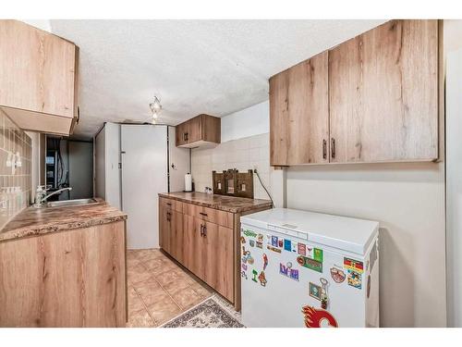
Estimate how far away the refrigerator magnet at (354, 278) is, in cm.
91.6
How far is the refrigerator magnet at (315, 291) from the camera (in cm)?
104.0
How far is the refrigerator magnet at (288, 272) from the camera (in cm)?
114.8
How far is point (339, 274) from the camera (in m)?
0.97
